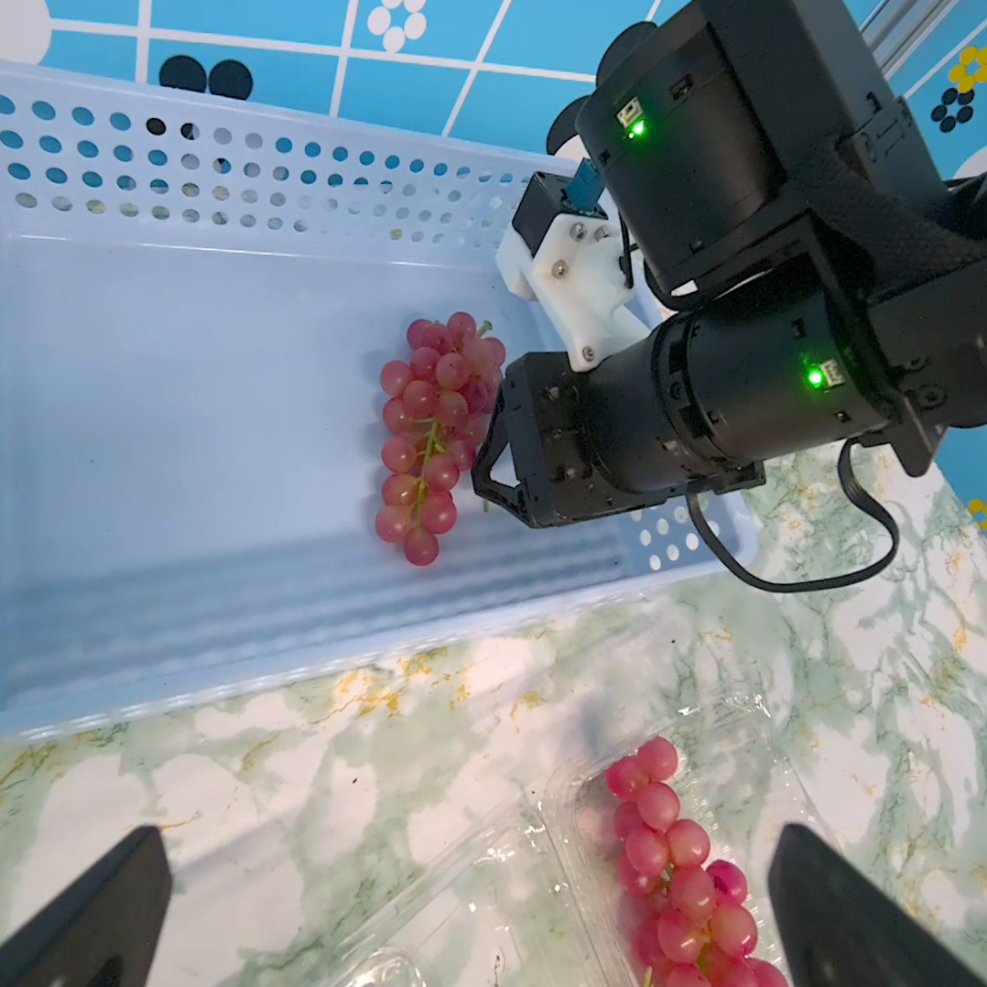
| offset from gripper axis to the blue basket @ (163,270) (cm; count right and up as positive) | (-16.1, 4.5) |
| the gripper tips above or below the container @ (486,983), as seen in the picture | above |
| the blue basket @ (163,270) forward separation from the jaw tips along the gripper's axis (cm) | 29.4 |
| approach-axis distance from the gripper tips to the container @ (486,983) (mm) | 85 |
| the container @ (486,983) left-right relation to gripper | right |
